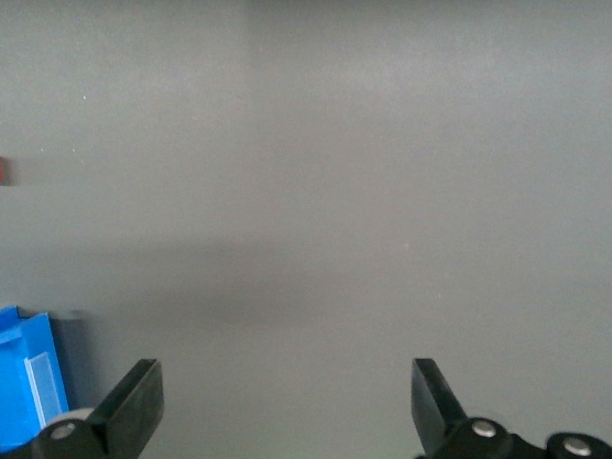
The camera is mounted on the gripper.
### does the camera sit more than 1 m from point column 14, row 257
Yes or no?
no

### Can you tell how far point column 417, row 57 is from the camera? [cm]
approx. 51.2 cm

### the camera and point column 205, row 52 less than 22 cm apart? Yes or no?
no

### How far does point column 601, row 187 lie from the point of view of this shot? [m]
approx. 0.541 m

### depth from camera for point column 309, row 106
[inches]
approx. 20.9 in

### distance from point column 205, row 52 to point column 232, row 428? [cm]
approx. 53.8 cm

